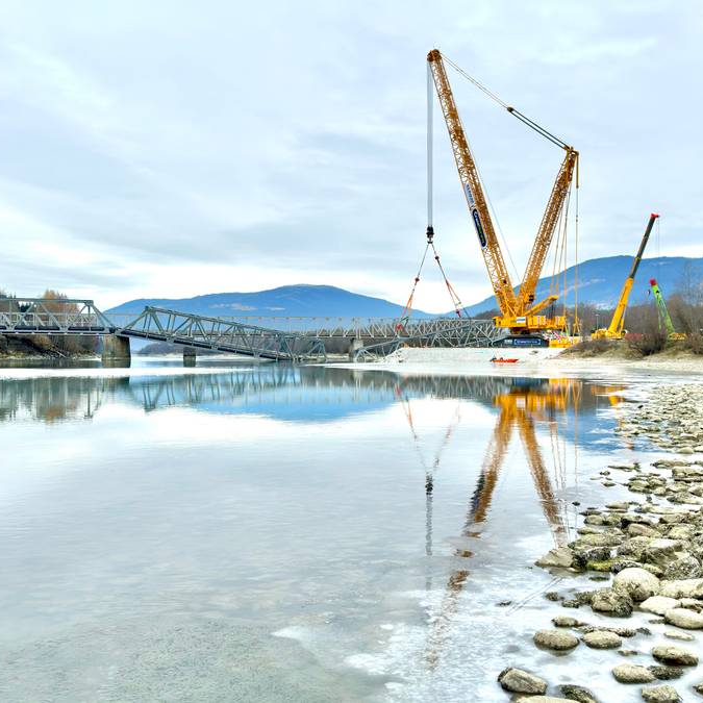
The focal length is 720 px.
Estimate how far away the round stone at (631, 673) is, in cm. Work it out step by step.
Edge pixels: (611, 673), (654, 674)
Actual size ≈ 30.6 cm
Size in the image = √((654 − 611)² + (674 − 673)²) = 43 px
Distance = focal length × actual size ÷ size in the image = 720 × 30.6 ÷ 43 = 512.4 cm
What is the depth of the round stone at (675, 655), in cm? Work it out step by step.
Edge pixels: (651, 652), (698, 659)
Actual size ≈ 36.0 cm
Size in the image = √((698 − 651)² + (659 − 652)²) = 48 px
Distance = focal length × actual size ÷ size in the image = 720 × 36.0 ÷ 48 = 540.0 cm
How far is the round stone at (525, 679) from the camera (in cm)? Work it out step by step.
Edge pixels: (498, 676), (547, 689)
Actual size ≈ 36.0 cm
Size in the image = √((547 − 498)² + (689 − 676)²) = 51 px
Distance = focal length × actual size ÷ size in the image = 720 × 36.0 ÷ 51 = 508.2 cm
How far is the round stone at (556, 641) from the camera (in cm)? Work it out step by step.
Edge pixels: (533, 636), (579, 644)
Actual size ≈ 38.0 cm
Size in the image = √((579 − 533)² + (644 − 636)²) = 47 px
Distance = focal length × actual size ÷ size in the image = 720 × 38.0 ÷ 47 = 582.1 cm
